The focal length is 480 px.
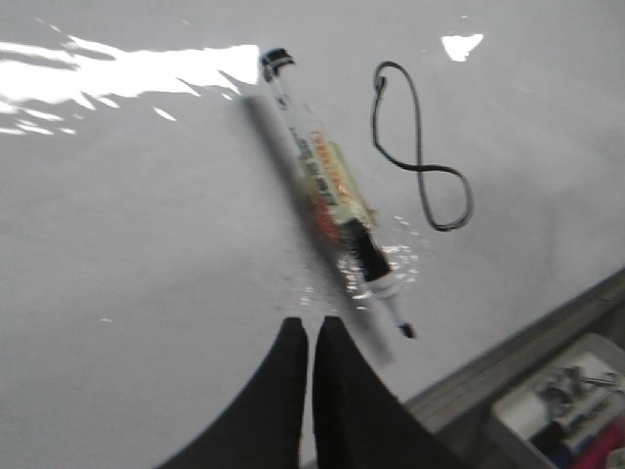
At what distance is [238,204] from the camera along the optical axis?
0.212m

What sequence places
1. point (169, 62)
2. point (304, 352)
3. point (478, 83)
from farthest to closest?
point (478, 83)
point (169, 62)
point (304, 352)

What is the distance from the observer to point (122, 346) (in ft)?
0.575

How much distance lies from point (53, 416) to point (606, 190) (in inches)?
15.76

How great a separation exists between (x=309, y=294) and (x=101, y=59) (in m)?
0.131

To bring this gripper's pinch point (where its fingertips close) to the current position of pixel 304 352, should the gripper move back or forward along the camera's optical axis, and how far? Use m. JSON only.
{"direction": "back", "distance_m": 0.022}

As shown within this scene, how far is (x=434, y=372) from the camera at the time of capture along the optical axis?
247 millimetres

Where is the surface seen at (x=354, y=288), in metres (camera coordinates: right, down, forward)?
(0.020, 0.036, 0.234)

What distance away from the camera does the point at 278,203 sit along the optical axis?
22.2 centimetres

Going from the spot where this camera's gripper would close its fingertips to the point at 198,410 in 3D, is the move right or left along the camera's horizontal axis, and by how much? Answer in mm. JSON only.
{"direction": "left", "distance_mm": 43}

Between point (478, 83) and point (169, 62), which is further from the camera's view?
point (478, 83)

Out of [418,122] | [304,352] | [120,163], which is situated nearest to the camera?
[304,352]

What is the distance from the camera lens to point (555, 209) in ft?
1.119

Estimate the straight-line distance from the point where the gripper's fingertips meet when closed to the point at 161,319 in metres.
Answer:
0.089

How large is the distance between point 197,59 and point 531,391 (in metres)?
0.433

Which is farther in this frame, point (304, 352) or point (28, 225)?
point (28, 225)

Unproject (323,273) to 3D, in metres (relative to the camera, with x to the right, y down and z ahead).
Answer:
(0.005, 0.027, 0.226)

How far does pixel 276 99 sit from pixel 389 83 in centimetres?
9.6

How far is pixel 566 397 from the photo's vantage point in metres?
0.461

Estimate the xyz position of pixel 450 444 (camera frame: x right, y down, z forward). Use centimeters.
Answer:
(11.3, 18.8, 39.9)

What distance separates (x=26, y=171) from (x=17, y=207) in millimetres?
13

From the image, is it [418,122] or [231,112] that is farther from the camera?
[418,122]

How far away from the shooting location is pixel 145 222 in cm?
18.9

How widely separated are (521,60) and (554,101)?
0.042 metres

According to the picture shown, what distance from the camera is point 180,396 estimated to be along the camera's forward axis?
0.181m

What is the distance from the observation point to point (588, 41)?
43.7cm

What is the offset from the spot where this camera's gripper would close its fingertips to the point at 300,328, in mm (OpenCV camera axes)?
(-2, -8, -12)
